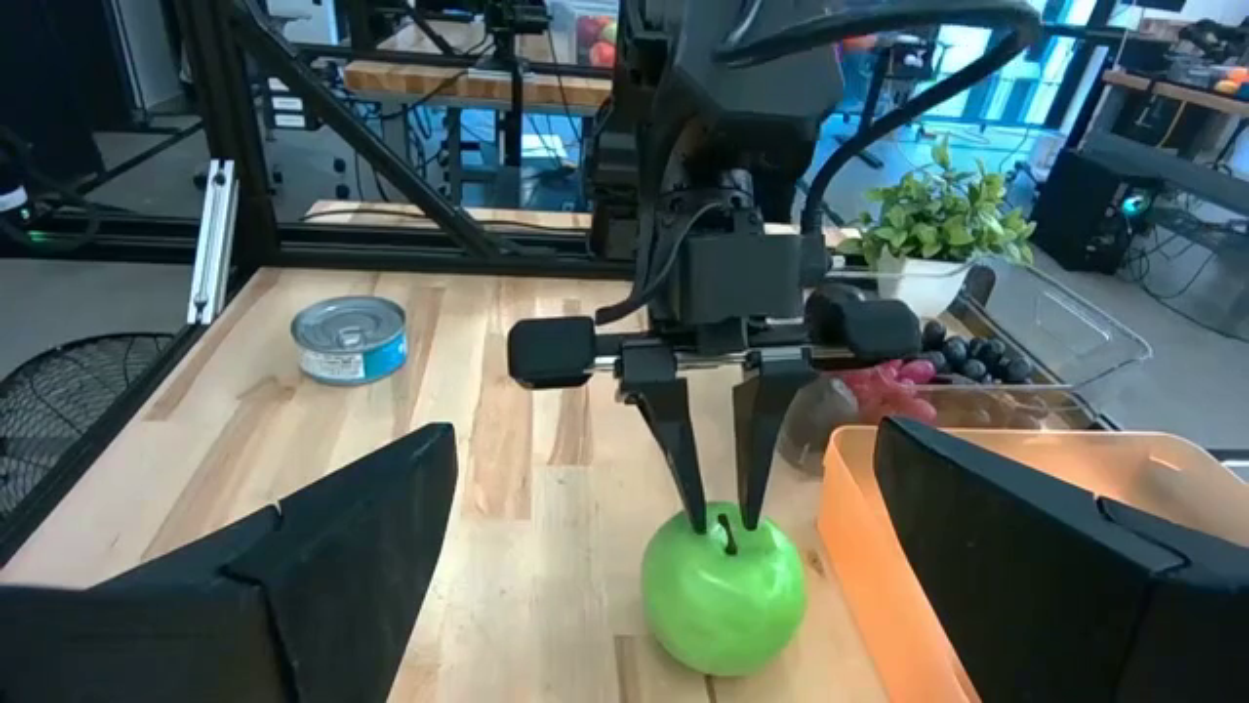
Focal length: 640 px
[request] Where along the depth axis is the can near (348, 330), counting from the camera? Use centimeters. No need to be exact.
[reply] It's about 49 centimeters away.
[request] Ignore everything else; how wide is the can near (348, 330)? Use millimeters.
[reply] Around 79 millimeters, I'd say.
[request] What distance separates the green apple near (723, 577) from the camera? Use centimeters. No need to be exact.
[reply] It's roughly 29 centimeters from the lens.
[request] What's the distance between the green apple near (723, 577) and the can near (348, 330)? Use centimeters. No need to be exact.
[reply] About 35 centimeters.
